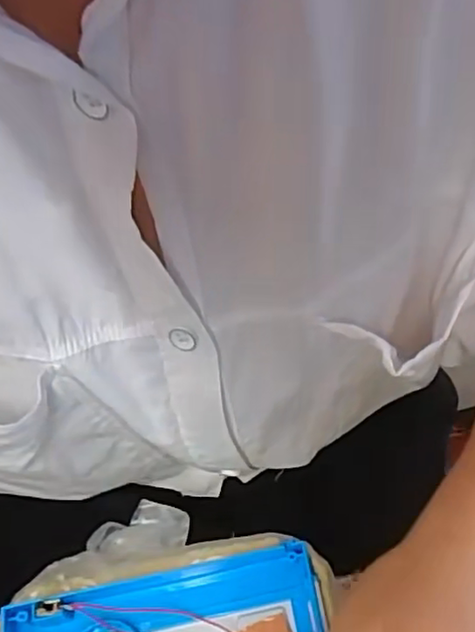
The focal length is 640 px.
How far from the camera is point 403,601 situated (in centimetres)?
19.9

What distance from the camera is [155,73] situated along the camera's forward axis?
21.8 centimetres

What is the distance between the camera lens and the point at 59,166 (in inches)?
9.09

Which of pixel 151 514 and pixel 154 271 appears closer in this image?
pixel 154 271

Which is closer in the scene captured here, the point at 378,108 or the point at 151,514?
the point at 378,108

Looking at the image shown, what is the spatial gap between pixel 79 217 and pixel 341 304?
0.332 ft

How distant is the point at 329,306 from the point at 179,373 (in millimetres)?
69

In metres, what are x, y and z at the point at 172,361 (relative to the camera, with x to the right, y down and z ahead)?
(-0.026, 0.020, 0.272)

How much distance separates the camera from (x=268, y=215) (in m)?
0.240

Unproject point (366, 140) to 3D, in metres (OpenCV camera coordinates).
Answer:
(0.046, -0.059, 0.236)

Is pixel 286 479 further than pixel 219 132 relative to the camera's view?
Yes

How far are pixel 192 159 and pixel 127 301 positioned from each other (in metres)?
0.060

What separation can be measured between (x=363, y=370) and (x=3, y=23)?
0.613 feet

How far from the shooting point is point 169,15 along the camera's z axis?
20.9cm

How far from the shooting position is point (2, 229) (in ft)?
0.787

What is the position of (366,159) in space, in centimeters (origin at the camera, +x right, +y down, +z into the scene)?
(4.7, -5.4, 23.9)

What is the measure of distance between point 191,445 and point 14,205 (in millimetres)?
122

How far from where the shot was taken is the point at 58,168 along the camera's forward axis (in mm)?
231

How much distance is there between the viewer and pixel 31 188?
0.766ft

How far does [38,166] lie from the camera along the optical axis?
229 mm

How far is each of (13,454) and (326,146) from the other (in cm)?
17.8

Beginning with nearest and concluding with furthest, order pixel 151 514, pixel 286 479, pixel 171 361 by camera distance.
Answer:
pixel 171 361 < pixel 151 514 < pixel 286 479

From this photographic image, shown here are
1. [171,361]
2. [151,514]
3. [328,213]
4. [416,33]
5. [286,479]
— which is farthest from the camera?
[286,479]
